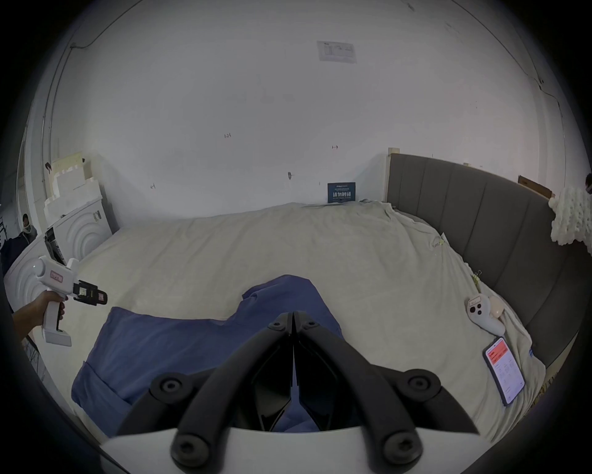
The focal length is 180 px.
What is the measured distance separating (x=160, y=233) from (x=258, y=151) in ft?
2.421

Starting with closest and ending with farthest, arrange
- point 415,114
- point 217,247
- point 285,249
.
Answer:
point 285,249 < point 217,247 < point 415,114

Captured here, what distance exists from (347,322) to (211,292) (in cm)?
34.7

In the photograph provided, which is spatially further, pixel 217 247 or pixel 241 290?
pixel 217 247

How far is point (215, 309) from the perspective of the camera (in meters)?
0.366

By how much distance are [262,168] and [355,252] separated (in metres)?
0.733

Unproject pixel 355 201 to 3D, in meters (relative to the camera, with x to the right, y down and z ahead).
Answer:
(0.378, -0.233, 1.067)

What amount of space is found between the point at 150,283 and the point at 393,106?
1.505 metres

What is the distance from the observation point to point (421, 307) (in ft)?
1.018

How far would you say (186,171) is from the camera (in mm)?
927

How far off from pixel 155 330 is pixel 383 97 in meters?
1.466

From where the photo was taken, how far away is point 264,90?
2.442ft

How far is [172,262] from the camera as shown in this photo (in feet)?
1.799

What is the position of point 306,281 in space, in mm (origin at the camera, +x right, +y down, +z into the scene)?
(26, 108, 421)

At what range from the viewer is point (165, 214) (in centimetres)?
104.6

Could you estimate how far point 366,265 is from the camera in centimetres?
46.3

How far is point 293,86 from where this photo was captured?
2.432 feet

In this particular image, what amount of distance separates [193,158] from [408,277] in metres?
1.216

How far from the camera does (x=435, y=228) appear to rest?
0.539m

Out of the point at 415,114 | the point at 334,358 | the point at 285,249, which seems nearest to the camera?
the point at 334,358

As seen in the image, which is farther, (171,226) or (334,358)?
(171,226)

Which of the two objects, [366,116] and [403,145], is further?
[403,145]

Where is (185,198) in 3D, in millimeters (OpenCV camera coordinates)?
(-749, -261, 1008)
